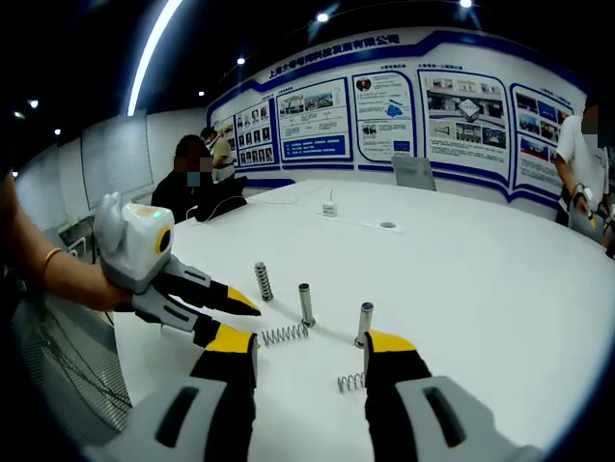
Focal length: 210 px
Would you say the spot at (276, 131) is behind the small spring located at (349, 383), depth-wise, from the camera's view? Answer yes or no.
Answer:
yes
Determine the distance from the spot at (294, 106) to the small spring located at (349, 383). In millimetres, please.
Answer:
around 2975 millimetres
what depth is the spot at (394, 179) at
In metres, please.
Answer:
around 2.057 metres
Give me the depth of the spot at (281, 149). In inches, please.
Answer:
around 114.5 inches
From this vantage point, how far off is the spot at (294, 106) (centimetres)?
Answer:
around 244.8 centimetres
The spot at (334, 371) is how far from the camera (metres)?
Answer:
around 0.161 metres
